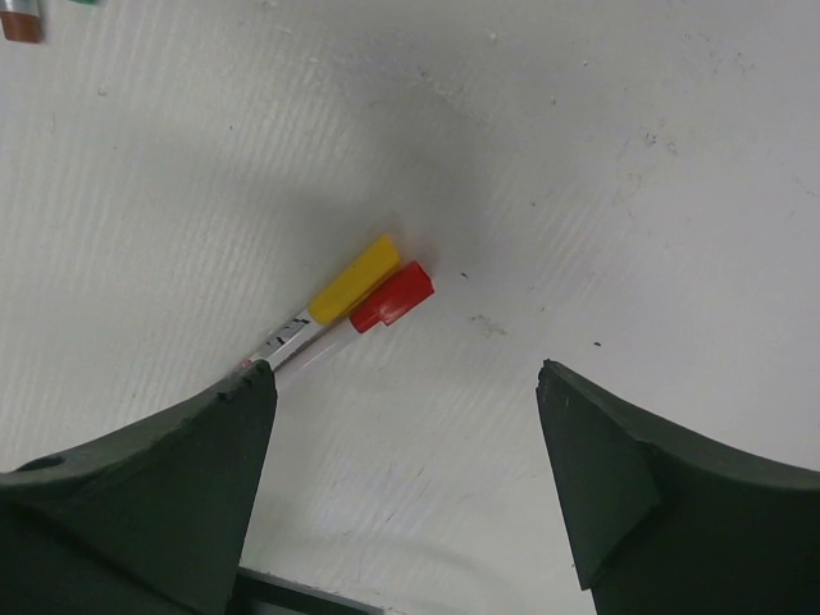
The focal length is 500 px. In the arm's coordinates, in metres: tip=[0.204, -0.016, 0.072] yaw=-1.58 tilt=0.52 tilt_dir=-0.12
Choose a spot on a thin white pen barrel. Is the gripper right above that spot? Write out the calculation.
Thin white pen barrel: pixel (342, 333)
Spot straight below the gripper: (400, 317)
Gap right in the image ≈ -0.023 m
Gap up in the image ≈ -0.010 m
Image right, in the arm's axes = (cos(yaw), sin(yaw)) = (cos(-1.58), sin(-1.58)) = (-0.009, -1.000)
Image up, in the arm's axes = (-sin(yaw), cos(yaw)) = (1.000, -0.009)
Move = gap right · image right + gap up · image up = -0.023 · (-0.009, -1.000) + (-0.010) · (1.000, -0.009) = (-0.010, 0.023) m
Target = tip + move = (0.204, -0.016) + (-0.010, 0.023) = (0.194, 0.007) m
Length of the move = √((-0.010)² + 0.023²) = 0.025 m
Lined up (within 0.02 m)? 0.025 ≥ 0.02, so no
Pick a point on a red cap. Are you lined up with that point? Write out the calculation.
Red cap: pixel (408, 287)
Spot straight below the gripper: (400, 317)
Gap right in the image ≈ 0.002 m
Gap up in the image ≈ 0.012 m
Image right, in the arm's axes = (cos(yaw), sin(yaw)) = (cos(-1.58), sin(-1.58)) = (-0.009, -1.000)
Image up, in the arm's axes = (-sin(yaw), cos(yaw)) = (1.000, -0.009)
Move = gap right · image right + gap up · image up = 0.002 · (-0.009, -1.000) + 0.012 · (1.000, -0.009) = (0.012, -0.002) m
Target = tip + move = (0.204, -0.016) + (0.012, -0.002) = (0.216, -0.018) m
Length of the move = √(0.012² + (-0.002)²) = 0.012 m
Lined up (within 0.02 m)? 0.012 < 0.02, so yes
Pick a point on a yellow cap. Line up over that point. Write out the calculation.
Yellow cap: pixel (379, 262)
Spot straight below the gripper: (400, 317)
Gap right in the image ≈ -0.008 m
Gap up in the image ≈ 0.021 m
Image right, in the arm's axes = (cos(yaw), sin(yaw)) = (cos(-1.58), sin(-1.58)) = (-0.009, -1.000)
Image up, in the arm's axes = (-sin(yaw), cos(yaw)) = (1.000, -0.009)
Move = gap right · image right + gap up · image up = -0.008 · (-0.009, -1.000) + 0.021 · (1.000, -0.009) = (0.021, 0.008) m
Target = tip + move = (0.204, -0.016) + (0.021, 0.008) = (0.225, -0.008) m
Length of the move = √(0.021² + 0.008²) = 0.022 m
Lined up before moving (within 0.02 m)? 0.022 ≥ 0.02, so no
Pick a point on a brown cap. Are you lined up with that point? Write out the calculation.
Brown cap: pixel (27, 32)
Spot straight below the gripper: (400, 317)
Gap right in the image ≈ -0.116 m
Gap up in the image ≈ 0.095 m
Image right, in the arm's axes = (cos(yaw), sin(yaw)) = (cos(-1.58), sin(-1.58)) = (-0.009, -1.000)
Image up, in the arm's axes = (-sin(yaw), cos(yaw)) = (1.000, -0.009)
Move = gap right · image right + gap up · image up = -0.116 · (-0.009, -1.000) + 0.095 · (1.000, -0.009) = (0.096, 0.115) m
Target = tip + move = (0.204, -0.016) + (0.096, 0.115) = (0.300, 0.099) m
Length of the move = √(0.096² + 0.115²) = 0.150 m
Lined up (within 0.02 m)? 0.150 ≥ 0.02, so no
